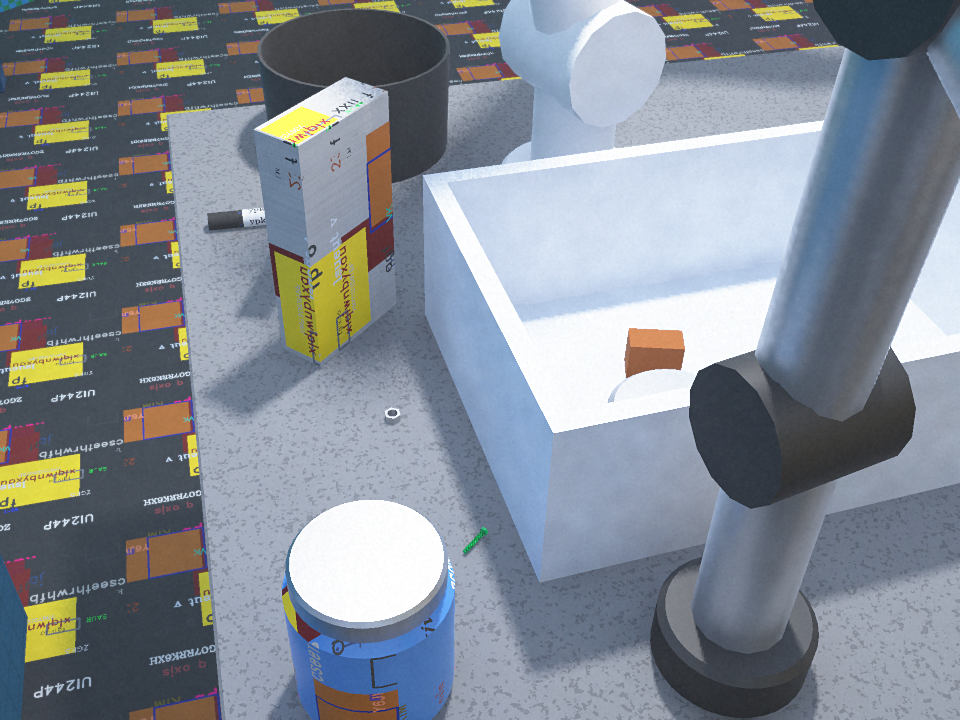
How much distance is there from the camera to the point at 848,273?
373 mm

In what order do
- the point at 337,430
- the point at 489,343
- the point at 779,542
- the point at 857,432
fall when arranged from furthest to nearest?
the point at 337,430 > the point at 489,343 > the point at 779,542 > the point at 857,432

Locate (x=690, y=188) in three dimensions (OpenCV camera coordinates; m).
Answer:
(0.155, -0.126, 0.771)

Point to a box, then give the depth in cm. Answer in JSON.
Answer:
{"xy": [329, 216], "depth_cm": 68.1}

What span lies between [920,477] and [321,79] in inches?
26.17

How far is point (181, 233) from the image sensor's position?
865 millimetres

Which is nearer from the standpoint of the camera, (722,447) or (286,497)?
(722,447)

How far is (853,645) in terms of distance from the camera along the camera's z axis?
573 millimetres

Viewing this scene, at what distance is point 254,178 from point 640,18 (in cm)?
37.0

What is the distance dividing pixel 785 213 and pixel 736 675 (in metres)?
0.417

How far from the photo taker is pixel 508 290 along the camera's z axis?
781 millimetres

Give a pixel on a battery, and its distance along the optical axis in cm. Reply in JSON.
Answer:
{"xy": [236, 219], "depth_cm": 86.4}

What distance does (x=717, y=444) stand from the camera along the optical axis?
45.4 cm

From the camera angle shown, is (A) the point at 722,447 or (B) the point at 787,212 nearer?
(A) the point at 722,447

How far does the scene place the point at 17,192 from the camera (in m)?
2.267

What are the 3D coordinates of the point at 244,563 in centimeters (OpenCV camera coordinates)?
(-13.7, 11.8, 60.7)

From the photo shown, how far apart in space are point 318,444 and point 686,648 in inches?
10.84

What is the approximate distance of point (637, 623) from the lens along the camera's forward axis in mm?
581

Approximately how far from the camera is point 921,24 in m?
0.295
